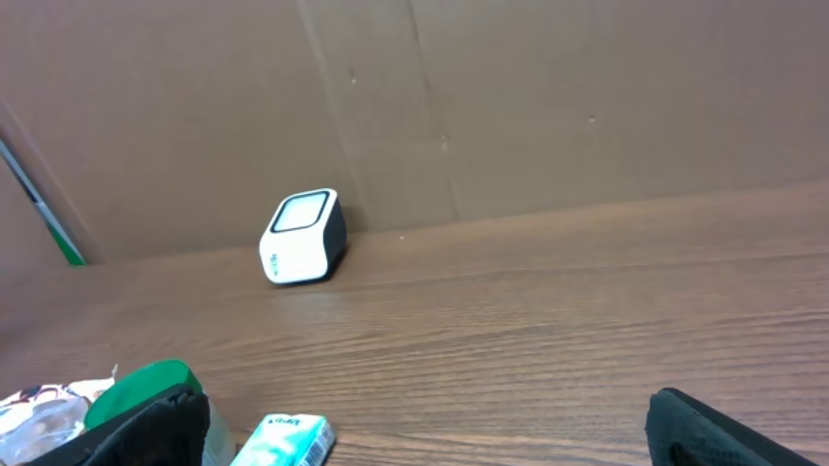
Operator: Robot, is the small teal pack at (278, 451) under 10 cm from your finger tips? Return JSON.
Robot: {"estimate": false}
